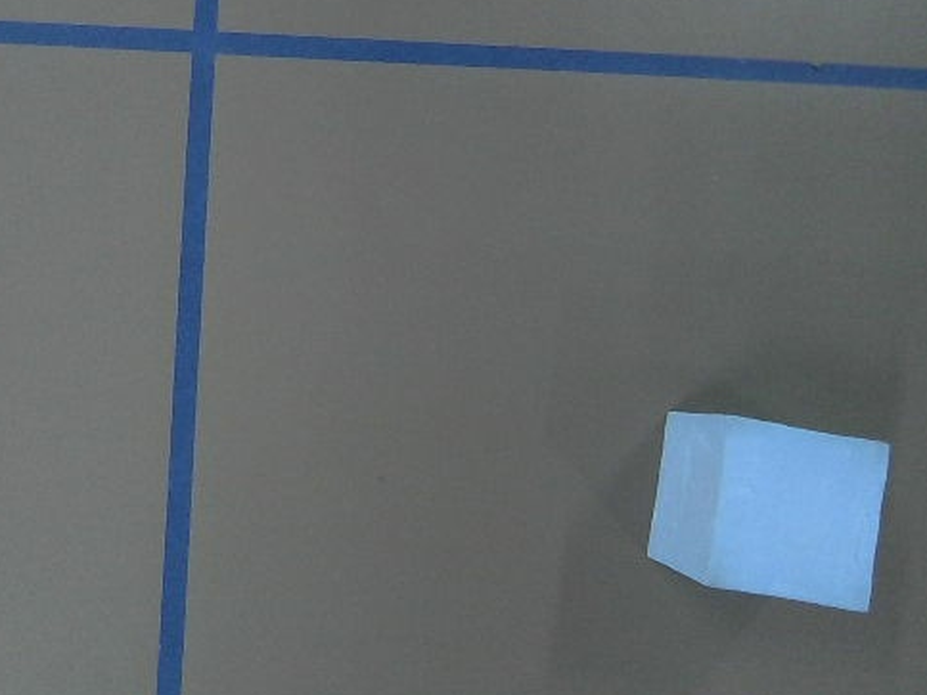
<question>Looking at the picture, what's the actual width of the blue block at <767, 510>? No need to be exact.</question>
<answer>8 cm</answer>
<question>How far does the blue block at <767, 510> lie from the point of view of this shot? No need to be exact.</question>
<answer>Somewhere near 30 cm.</answer>
